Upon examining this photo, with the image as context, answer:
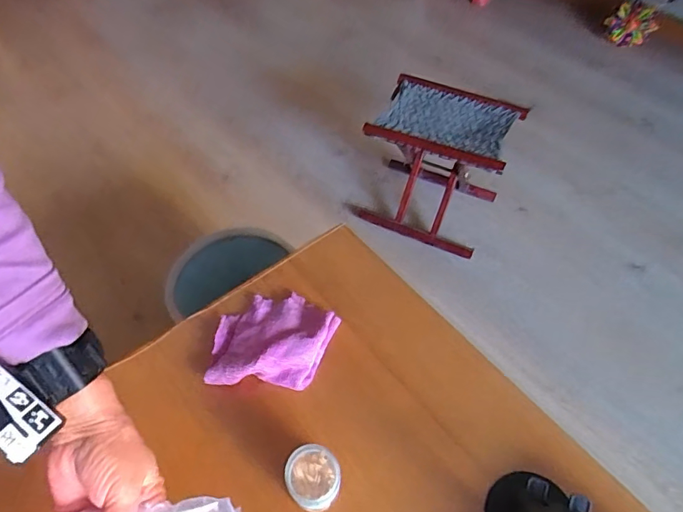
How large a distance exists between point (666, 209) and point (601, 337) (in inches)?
18.71

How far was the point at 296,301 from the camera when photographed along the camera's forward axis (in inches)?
24.08

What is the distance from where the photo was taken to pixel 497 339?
108.1 centimetres

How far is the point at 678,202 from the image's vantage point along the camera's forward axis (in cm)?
132.2

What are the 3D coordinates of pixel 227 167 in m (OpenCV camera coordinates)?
(-0.327, -0.254, 1.371)

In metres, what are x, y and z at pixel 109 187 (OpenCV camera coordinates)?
(-0.706, -0.210, 1.453)

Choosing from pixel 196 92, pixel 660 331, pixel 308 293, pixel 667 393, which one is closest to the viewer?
pixel 308 293

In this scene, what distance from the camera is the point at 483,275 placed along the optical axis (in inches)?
47.63

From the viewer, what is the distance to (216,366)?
0.55m

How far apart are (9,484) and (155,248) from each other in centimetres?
77.3

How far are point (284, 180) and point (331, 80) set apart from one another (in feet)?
1.36

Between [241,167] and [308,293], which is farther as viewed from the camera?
[241,167]

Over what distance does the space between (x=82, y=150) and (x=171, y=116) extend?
317mm

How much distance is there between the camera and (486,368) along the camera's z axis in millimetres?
560

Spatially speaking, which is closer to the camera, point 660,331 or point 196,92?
point 660,331

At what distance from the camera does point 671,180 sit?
135.0cm

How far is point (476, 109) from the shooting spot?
1.08 metres

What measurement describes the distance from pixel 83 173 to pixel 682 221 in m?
1.77

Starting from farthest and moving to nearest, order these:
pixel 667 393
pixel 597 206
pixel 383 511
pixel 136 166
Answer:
pixel 136 166
pixel 597 206
pixel 667 393
pixel 383 511

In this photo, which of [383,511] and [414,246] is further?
[414,246]

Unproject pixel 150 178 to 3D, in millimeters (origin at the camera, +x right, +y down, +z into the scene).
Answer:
(-571, -232, 1425)

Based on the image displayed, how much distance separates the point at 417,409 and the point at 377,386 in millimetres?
52

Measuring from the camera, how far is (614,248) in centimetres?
124.1
